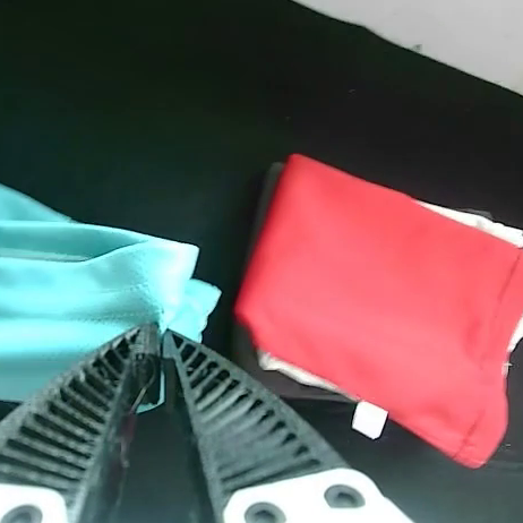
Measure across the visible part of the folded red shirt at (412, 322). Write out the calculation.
True size: about 17.0 cm
Edges: (247, 267), (509, 354)
Apparent size = sqrt((509 - 247)^2 + (354 - 267)^2) = 276 px
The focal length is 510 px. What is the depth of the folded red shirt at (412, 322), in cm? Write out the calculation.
Depth = focal length * true size / apparent size = 510 * 17.0 / 276 = 31.4 cm
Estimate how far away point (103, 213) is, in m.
0.338
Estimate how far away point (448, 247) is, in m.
0.320
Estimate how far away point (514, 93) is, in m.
0.438
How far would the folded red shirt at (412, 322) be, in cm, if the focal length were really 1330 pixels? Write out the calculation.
Depth = focal length * true size / apparent size = 1330 * 17.0 / 276 = 81.9 cm
